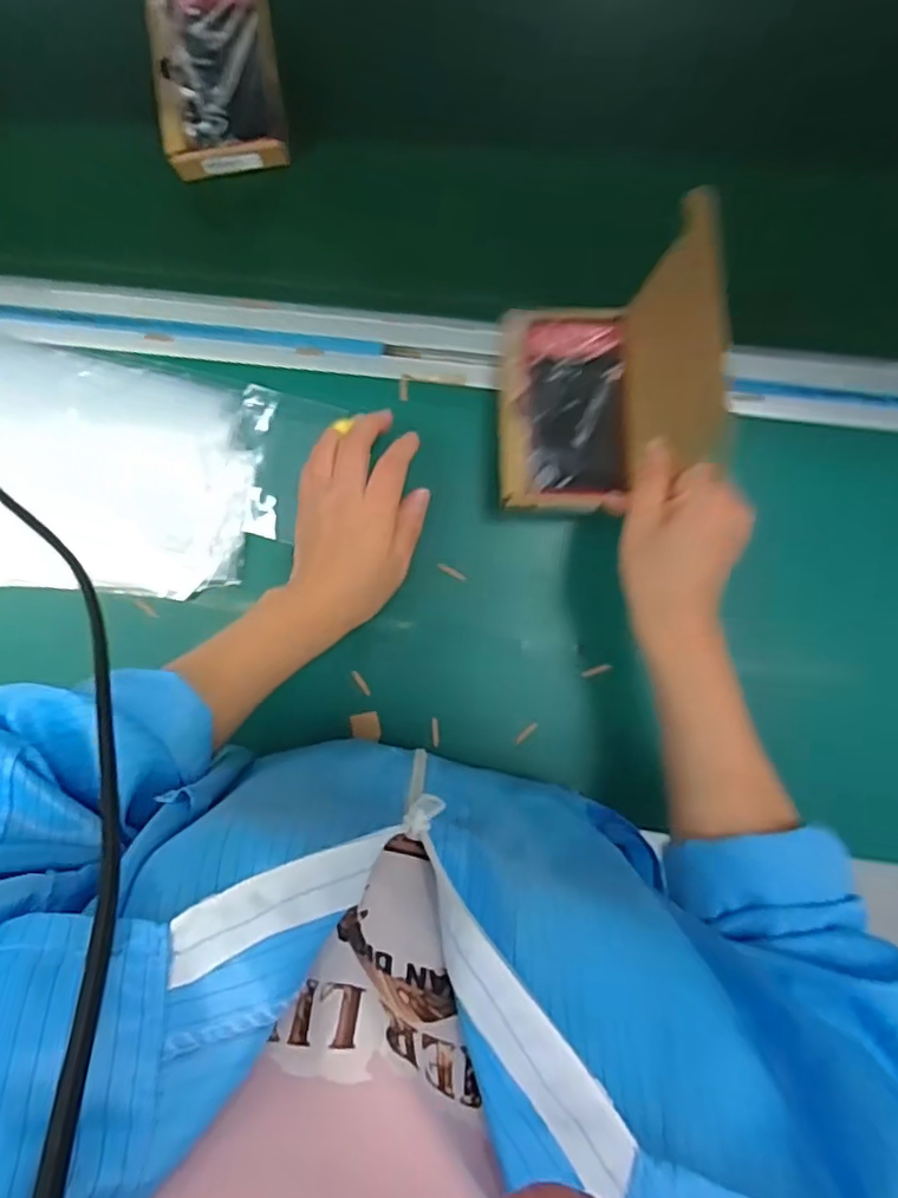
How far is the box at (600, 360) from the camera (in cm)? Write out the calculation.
Endpoints: (712, 189), (503, 507)
True size ≈ 22.5 cm
Size in pixels = √((712 − 503)² + (507 − 189)²) = 381 px
Focal length ≈ 710 px
Distance from the camera = focal length × true size ÷ size in pixels = 710 × 22.5 ÷ 381 = 41.9 cm
